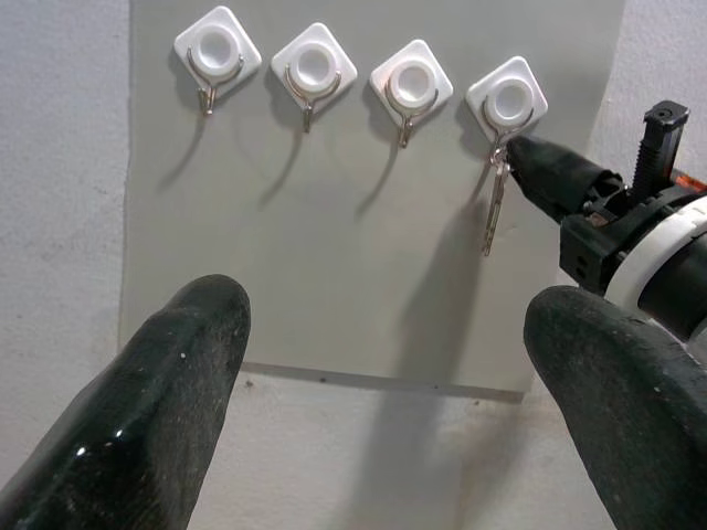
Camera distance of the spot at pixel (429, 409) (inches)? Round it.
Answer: roughly 13 inches
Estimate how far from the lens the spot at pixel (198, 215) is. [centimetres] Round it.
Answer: roughly 29 centimetres
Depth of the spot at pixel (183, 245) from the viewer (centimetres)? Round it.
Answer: roughly 30 centimetres
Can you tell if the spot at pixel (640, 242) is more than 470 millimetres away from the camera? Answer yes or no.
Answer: no
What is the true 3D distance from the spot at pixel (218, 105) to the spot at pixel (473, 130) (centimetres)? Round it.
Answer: roughly 16 centimetres
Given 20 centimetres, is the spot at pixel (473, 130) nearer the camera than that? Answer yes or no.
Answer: no
